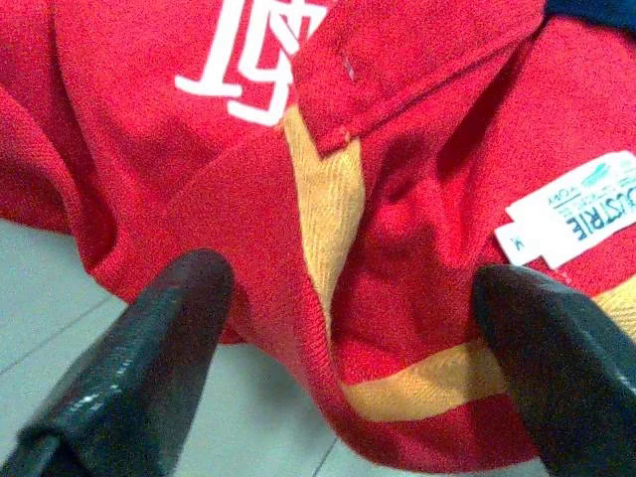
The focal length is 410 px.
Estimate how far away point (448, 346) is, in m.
0.107
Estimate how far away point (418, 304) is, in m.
0.109
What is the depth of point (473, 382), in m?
0.104
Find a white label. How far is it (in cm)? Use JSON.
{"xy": [581, 204], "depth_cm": 10.3}
